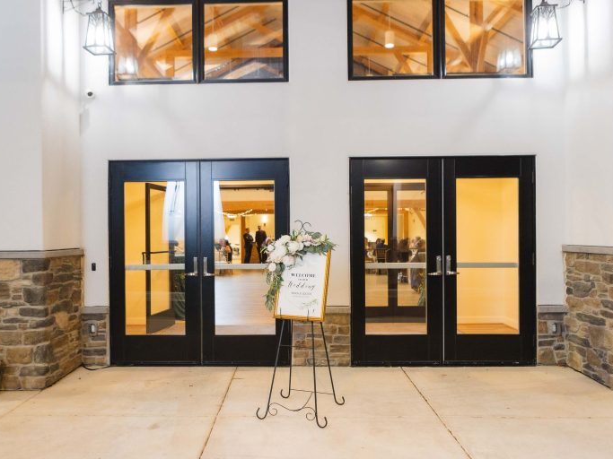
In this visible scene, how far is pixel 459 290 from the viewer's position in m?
4.98

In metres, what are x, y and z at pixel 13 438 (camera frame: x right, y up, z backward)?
(-2.30, -1.65, -3.39)

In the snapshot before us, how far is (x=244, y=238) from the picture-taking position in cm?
506

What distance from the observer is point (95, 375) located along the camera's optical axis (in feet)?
15.8

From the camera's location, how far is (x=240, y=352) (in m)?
5.05

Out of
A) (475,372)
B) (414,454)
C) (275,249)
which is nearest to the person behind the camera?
(414,454)

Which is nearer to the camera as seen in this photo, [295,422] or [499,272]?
[295,422]

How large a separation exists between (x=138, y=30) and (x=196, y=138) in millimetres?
1584

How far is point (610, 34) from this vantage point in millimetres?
4226

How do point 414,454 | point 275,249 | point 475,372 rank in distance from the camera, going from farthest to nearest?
point 475,372
point 275,249
point 414,454

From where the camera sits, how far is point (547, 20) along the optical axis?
4332 millimetres

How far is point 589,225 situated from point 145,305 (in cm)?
516

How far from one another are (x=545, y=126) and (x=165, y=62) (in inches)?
182

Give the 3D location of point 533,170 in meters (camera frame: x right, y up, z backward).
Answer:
(2.69, 0.70, -4.94)

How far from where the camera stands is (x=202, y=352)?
16.6 ft

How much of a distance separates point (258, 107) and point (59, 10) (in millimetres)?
2454

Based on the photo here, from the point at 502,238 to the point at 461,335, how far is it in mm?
1263

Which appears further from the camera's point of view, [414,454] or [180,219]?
[180,219]

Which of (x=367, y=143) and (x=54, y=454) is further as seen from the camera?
(x=367, y=143)

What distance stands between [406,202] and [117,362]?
13.0 feet

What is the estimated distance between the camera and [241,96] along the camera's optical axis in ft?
16.6

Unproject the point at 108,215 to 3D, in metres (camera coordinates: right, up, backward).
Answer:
(-2.38, 0.17, -5.14)

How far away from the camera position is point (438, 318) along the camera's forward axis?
195 inches
